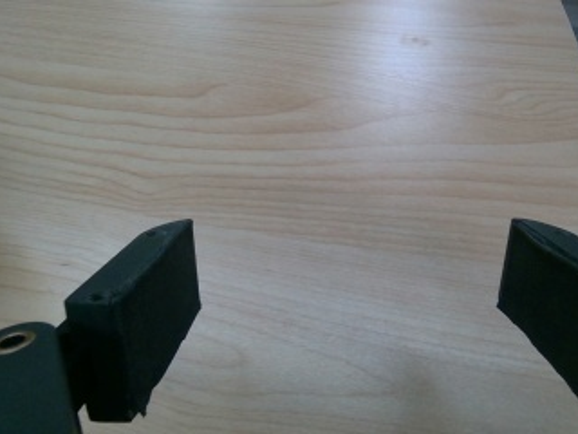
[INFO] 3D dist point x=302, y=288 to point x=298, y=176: 2 in
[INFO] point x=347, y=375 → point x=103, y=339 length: 3 in
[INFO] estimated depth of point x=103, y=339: 3 in
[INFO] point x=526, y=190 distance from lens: 6 in
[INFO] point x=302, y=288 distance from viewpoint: 6 in
